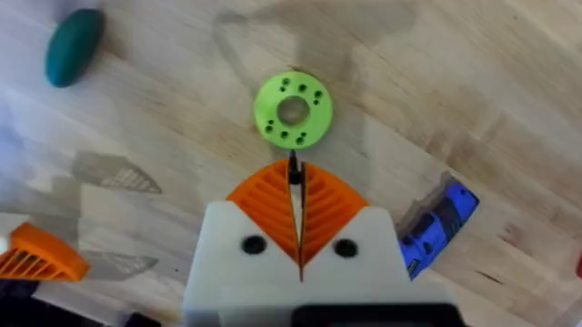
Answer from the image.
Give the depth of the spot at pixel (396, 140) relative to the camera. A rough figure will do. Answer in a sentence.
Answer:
Its depth is about 414 millimeters.
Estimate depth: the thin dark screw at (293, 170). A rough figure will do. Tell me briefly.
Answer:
Somewhere near 185 millimeters.
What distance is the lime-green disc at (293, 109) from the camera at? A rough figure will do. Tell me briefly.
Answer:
About 390 millimeters.
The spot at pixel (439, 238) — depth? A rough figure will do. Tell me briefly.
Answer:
About 421 millimeters.
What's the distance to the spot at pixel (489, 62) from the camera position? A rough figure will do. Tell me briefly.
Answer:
Maybe 389 millimeters.
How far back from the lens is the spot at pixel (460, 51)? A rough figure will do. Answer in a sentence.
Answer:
I'd say 382 millimeters.
